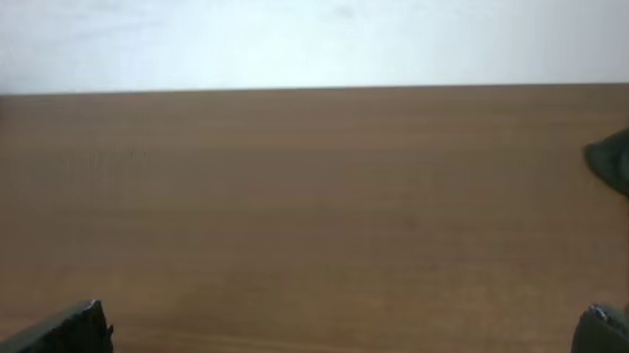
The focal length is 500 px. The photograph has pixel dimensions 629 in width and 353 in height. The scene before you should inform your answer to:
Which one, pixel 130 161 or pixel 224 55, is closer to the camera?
pixel 130 161

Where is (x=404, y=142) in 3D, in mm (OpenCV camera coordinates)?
(94, -35, 512)

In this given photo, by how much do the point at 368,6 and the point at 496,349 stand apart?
413 mm

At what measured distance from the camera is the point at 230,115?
0.601 meters

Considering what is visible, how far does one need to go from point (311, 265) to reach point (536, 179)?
8.61 inches

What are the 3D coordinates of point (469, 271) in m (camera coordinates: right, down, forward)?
(0.112, 0.068, 0.357)

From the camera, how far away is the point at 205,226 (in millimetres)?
432

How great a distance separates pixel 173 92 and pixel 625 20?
567 mm

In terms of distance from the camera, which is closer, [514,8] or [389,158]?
[389,158]

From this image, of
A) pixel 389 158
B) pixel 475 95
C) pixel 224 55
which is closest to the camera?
pixel 389 158

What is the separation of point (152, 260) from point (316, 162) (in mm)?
178

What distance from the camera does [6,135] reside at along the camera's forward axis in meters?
0.615

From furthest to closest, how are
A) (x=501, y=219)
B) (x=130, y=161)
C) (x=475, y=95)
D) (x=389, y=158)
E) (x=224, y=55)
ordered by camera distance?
(x=224, y=55) > (x=475, y=95) > (x=130, y=161) > (x=389, y=158) > (x=501, y=219)

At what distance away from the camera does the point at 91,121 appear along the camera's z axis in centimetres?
62.6

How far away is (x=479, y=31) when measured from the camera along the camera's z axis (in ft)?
1.873

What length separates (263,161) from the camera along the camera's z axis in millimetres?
508

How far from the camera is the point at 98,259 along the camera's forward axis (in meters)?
0.413

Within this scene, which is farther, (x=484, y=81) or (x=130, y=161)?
(x=484, y=81)

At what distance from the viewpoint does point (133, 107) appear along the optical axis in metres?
0.644

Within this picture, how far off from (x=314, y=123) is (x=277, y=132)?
4.3cm

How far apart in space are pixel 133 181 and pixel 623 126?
50.4cm

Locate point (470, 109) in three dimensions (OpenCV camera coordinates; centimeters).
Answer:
(18.0, -7.8, 55.8)

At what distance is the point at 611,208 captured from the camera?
39.4 cm
